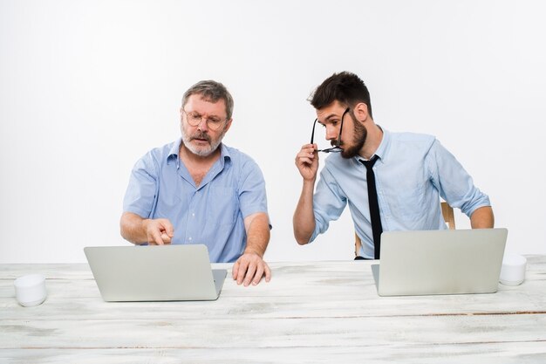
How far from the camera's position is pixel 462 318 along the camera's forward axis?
1.06 m

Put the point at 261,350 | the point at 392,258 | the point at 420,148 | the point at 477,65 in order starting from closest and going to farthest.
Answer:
the point at 261,350, the point at 392,258, the point at 420,148, the point at 477,65

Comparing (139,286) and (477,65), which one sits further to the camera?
(477,65)

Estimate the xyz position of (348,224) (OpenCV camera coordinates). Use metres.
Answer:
(0.51, 0.29, 3.26)

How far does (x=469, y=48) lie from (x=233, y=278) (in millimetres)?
2303

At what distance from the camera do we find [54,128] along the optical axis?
3189 mm

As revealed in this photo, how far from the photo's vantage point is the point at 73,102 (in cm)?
316

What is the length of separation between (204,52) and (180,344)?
2.38 m

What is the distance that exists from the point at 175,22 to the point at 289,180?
1.23m

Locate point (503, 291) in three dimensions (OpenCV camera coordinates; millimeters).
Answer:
(576, 272, 1205)

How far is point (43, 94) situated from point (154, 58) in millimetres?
773

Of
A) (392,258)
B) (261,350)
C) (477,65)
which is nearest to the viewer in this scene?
(261,350)

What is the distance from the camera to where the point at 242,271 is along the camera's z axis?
1352 millimetres

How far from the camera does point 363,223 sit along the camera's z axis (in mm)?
2086

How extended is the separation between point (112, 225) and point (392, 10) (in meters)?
2.30

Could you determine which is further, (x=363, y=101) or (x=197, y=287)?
(x=363, y=101)

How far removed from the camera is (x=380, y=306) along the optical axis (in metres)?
1.13

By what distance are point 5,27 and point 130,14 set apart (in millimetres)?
811

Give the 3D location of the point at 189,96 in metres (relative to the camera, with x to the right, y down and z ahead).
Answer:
(-0.35, -0.36, 2.05)

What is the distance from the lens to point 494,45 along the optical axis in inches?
115

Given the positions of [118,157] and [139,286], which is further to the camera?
[118,157]

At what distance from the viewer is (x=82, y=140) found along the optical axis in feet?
10.5

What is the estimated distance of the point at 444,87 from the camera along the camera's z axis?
9.73 feet
